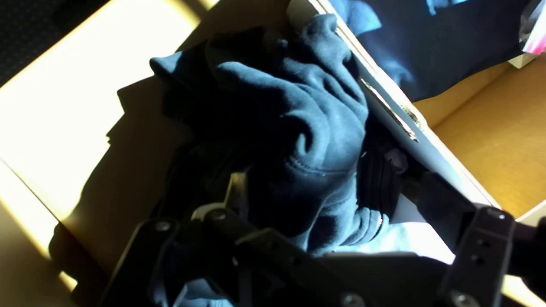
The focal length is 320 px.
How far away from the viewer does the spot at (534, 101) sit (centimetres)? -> 41 cm
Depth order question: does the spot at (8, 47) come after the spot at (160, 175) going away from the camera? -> yes
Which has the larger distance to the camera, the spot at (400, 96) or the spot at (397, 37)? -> the spot at (397, 37)
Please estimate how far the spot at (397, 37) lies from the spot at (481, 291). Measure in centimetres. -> 44 cm
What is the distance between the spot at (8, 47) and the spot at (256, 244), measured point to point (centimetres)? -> 120 cm
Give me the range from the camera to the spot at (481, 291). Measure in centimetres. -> 7 cm
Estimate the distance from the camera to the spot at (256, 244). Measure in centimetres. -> 9 cm
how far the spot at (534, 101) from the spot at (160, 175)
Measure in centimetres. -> 55 cm
